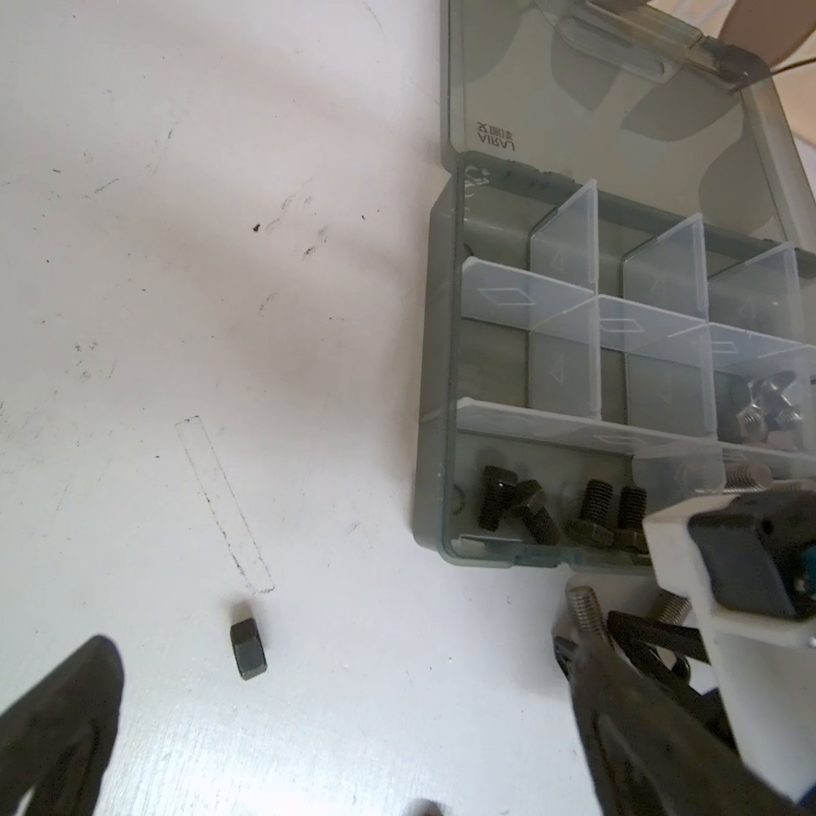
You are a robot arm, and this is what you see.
Prompt: Should someone behind the camera, looking the same way, grab the black nut at [249, 647] with their right or left hand to avoid reaching across their body?
Options: left | right
Response: left

Prompt: From which side should air be blown at the black nut at [249, 647] to move it away from the photo's middle, left or right?
Options: left | right
Response: right

